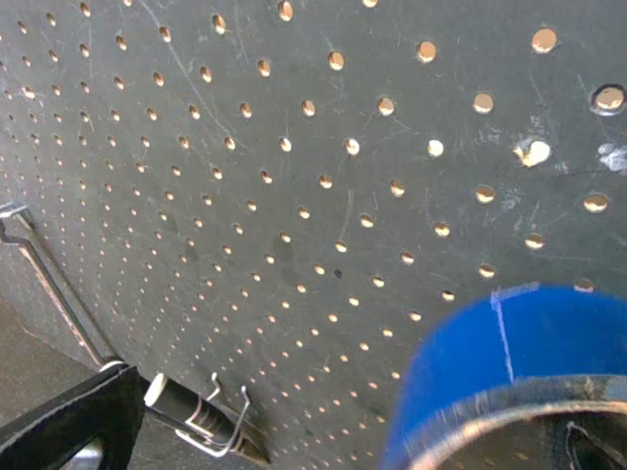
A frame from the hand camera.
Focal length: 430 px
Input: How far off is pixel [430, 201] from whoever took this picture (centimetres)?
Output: 12.9 cm
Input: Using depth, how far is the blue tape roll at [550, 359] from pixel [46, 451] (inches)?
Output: 3.9 in
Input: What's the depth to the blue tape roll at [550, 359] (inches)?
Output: 3.7 in
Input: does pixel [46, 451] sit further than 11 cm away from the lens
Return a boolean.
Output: false
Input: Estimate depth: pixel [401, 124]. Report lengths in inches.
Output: 4.7 in
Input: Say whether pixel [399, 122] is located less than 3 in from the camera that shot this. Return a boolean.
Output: false
